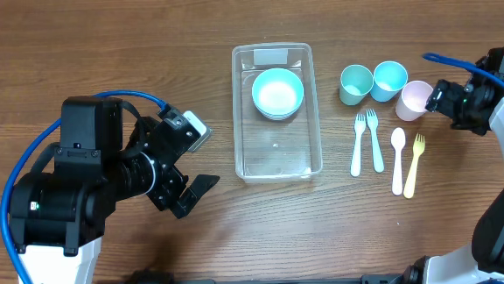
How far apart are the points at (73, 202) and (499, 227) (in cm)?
45.7
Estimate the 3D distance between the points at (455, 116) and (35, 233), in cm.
72.4
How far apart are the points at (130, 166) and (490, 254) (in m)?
0.437
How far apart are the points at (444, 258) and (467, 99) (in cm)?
28.9
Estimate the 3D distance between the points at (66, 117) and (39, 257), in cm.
13.8
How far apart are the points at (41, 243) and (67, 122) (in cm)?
12.2
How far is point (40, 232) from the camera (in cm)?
36.2
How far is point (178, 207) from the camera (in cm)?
54.1
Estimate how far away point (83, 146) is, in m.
0.416
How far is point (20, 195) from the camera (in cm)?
36.5
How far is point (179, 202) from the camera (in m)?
0.540
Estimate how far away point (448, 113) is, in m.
0.784
